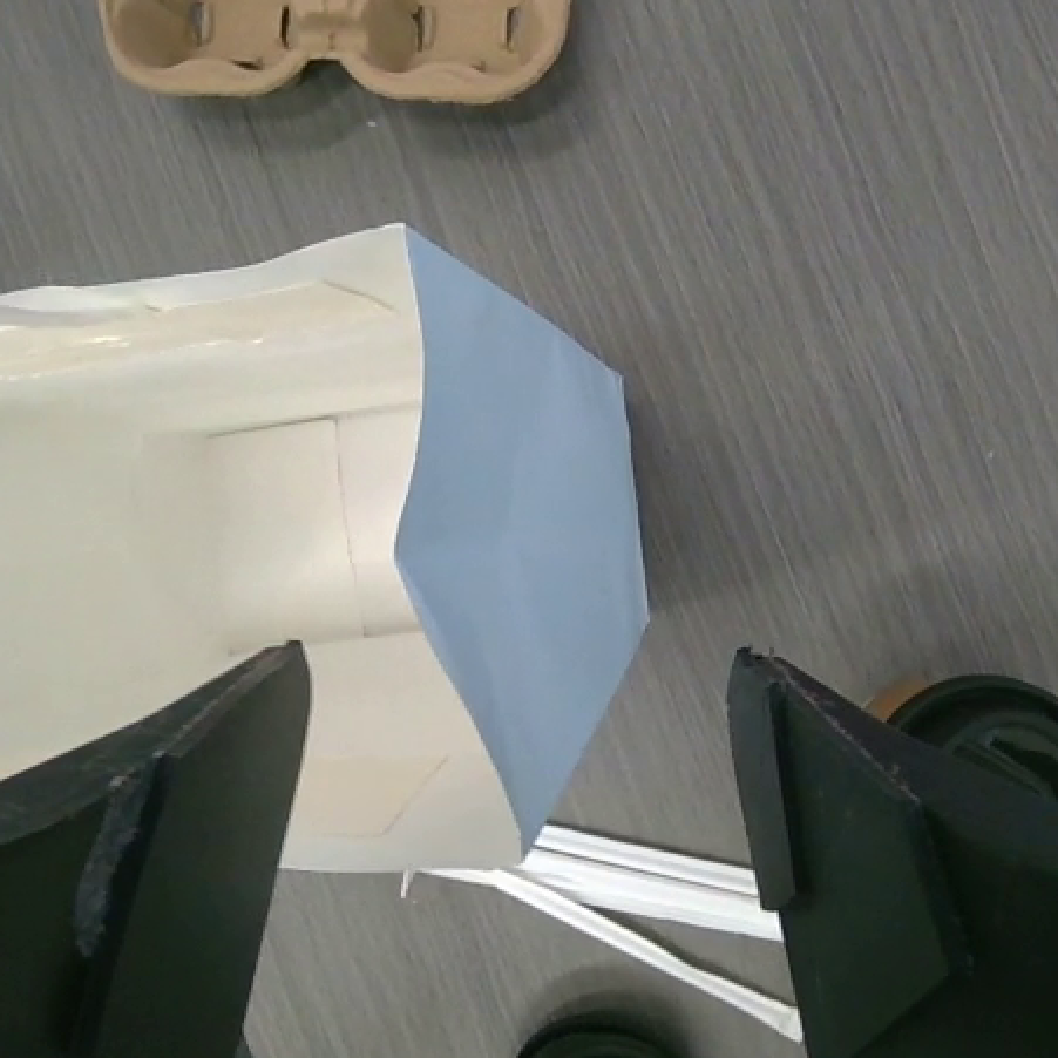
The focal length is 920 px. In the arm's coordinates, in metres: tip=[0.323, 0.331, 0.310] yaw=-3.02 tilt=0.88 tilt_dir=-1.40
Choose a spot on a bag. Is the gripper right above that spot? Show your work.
Bag: at (364, 510)
Going straight down, the gripper lands at: (568, 603)
Offset right in the image ≈ -0.096 m
Offset up in the image ≈ 0.044 m
Image right, in the arm's axes = (cos(yaw), sin(yaw)) = (cos(-3.02), sin(-3.02)) = (-0.993, -0.121)
Image up, in the arm's axes = (-sin(yaw), cos(yaw)) = (0.121, -0.993)
Move = offset right × image right + offset up × image up = -0.096 × (-0.993, -0.121) + 0.044 × (0.121, -0.993) = (0.101, -0.032) m
Goal = tip + move = (0.323, 0.331) + (0.101, -0.032) = (0.424, 0.299) m
Length of the move = √(0.101² + (-0.032)²) = 0.106 m
Lined up (within 0.02 m)? 0.106 ≥ 0.02, so no
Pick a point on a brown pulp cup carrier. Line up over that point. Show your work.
Brown pulp cup carrier: at (235, 48)
Going straight down, the gripper lands at: (568, 603)
Offset right in the image ≈ -0.165 m
Offset up in the image ≈ 0.269 m
Image right, in the arm's axes = (cos(yaw), sin(yaw)) = (cos(-3.02), sin(-3.02)) = (-0.993, -0.121)
Image up, in the arm's axes = (-sin(yaw), cos(yaw)) = (0.121, -0.993)
Move = offset right × image right + offset up × image up = -0.165 × (-0.993, -0.121) + 0.269 × (0.121, -0.993) = (0.196, -0.247) m
Goal = tip + move = (0.323, 0.331) + (0.196, -0.247) = (0.519, 0.084) m
Length of the move = √(0.196² + (-0.247)²) = 0.315 m
Lined up to begin with (within 0.02 m)? 0.315 ≥ 0.02, so no
